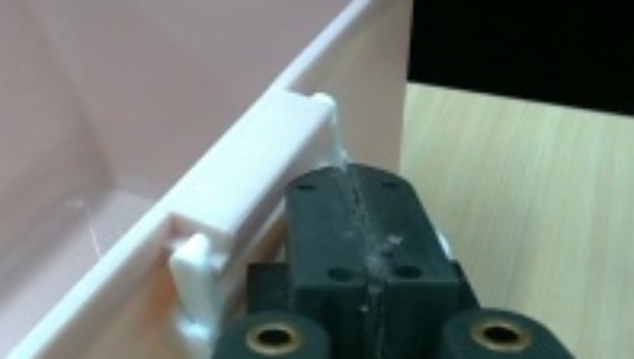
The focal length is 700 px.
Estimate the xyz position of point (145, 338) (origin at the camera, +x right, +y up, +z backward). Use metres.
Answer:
(-0.020, -0.019, -0.081)

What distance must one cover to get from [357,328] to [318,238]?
13 millimetres

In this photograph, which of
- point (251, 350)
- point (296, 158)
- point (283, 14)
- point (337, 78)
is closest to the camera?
point (251, 350)

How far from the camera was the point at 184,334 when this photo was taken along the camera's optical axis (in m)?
0.08

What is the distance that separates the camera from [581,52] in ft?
2.53

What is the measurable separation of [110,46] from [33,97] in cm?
3.6

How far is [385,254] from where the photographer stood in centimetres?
8.0

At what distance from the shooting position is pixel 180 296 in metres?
0.08

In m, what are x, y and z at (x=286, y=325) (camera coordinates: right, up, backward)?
(-0.003, -0.015, -0.070)

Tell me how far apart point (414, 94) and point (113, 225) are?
0.16m

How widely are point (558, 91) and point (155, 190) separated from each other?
2.088 feet

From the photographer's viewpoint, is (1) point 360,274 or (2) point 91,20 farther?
(2) point 91,20

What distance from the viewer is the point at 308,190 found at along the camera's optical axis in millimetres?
93

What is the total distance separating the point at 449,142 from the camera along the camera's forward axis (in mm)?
316

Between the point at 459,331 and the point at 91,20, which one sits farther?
the point at 91,20

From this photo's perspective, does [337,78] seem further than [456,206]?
No

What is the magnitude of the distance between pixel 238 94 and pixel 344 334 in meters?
0.17

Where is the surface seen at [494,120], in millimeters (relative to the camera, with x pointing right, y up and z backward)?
(83, 28, -331)

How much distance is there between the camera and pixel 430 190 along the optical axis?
29.2 centimetres

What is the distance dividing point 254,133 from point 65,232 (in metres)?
0.21

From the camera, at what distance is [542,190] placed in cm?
29.0

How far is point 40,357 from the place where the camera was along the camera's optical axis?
0.07m

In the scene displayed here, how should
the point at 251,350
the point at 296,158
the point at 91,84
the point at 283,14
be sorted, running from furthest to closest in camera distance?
the point at 91,84 > the point at 283,14 > the point at 296,158 > the point at 251,350
